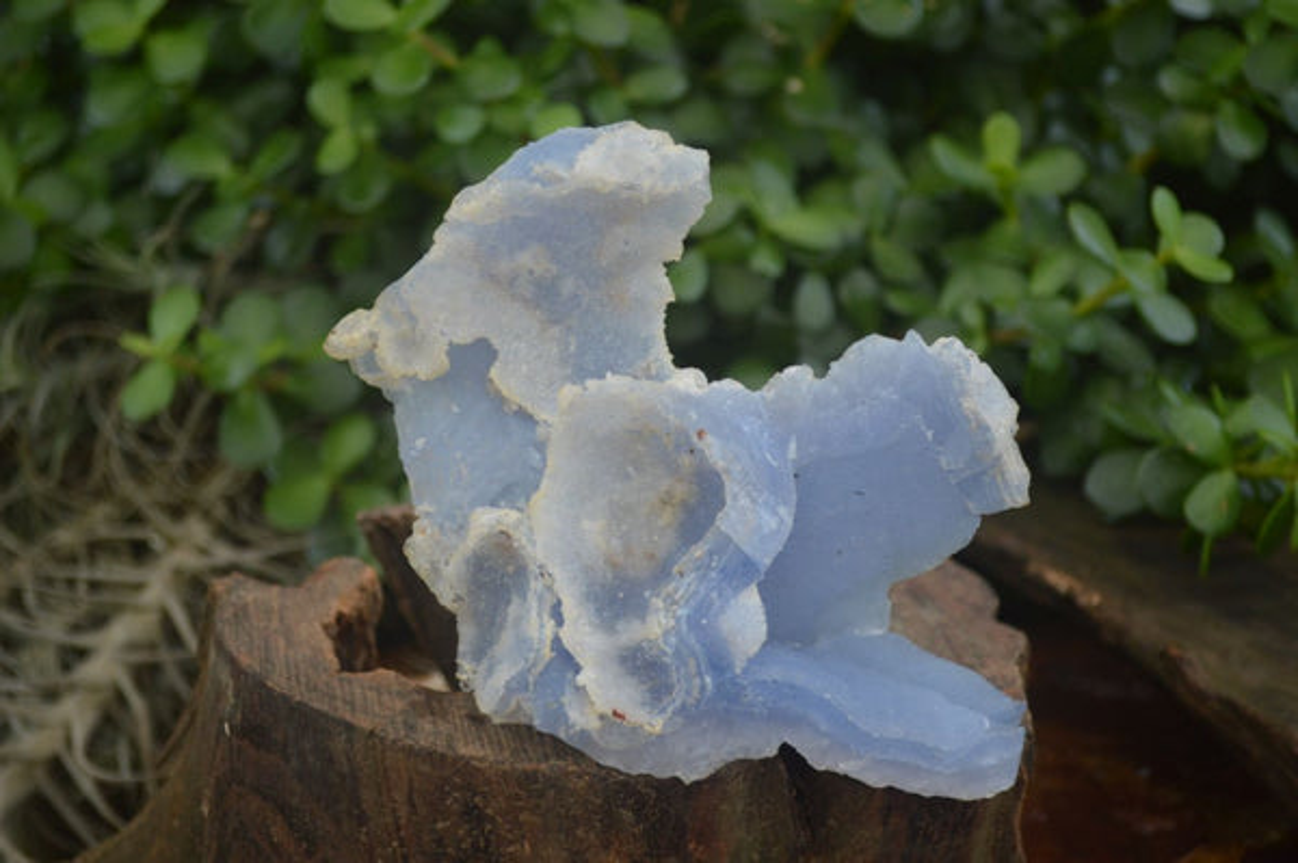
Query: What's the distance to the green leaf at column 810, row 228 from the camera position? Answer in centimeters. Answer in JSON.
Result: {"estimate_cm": 48.4}
